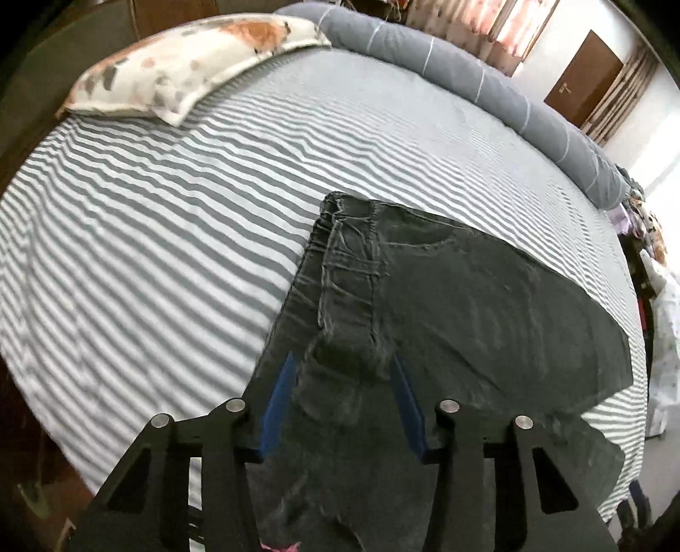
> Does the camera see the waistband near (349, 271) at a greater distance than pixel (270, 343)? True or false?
True.
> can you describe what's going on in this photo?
a black gripper with two blue-tipped fingers is held over a dark piece of clothing lying on a bed with a grey and white striped sheet. there's a patterned pillow at the upper left and a long grey padded roll along the far edge. curtains and a brown door show in the background.
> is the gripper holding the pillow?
no, the pillow is lying on the bed away from the gripper.
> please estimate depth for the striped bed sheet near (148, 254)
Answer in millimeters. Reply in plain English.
Somewhere near 188 millimetres.
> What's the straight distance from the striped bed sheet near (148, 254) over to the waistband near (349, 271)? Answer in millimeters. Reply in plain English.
Estimated: 182 millimetres.
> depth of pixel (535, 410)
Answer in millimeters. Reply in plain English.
About 204 millimetres from the camera.
